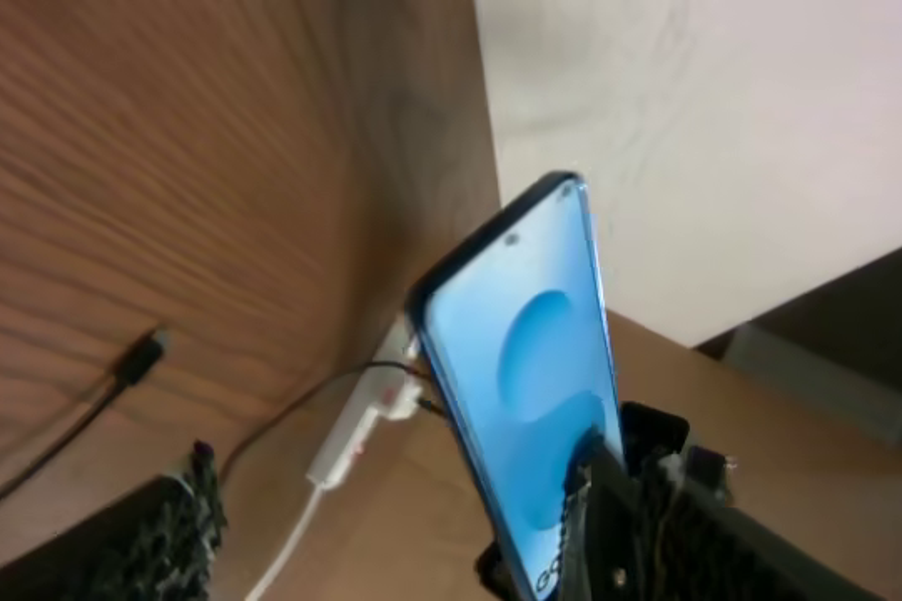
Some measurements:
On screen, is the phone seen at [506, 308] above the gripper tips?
Yes
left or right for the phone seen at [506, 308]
Right
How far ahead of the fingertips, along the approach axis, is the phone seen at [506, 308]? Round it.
About 3 inches
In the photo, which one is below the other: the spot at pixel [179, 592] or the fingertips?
The spot at pixel [179, 592]
